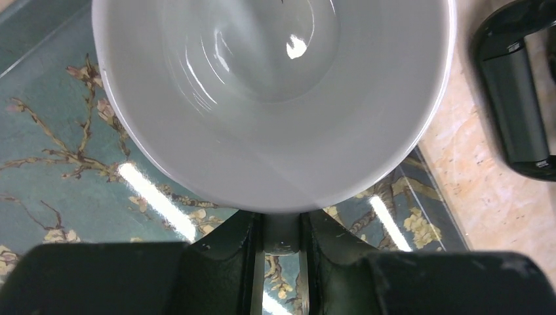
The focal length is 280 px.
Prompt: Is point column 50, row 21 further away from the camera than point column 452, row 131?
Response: no

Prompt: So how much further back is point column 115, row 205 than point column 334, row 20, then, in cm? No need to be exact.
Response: approximately 4 cm

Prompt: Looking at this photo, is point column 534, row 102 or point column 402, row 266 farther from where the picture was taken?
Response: point column 534, row 102

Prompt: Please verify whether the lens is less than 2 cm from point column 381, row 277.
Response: no

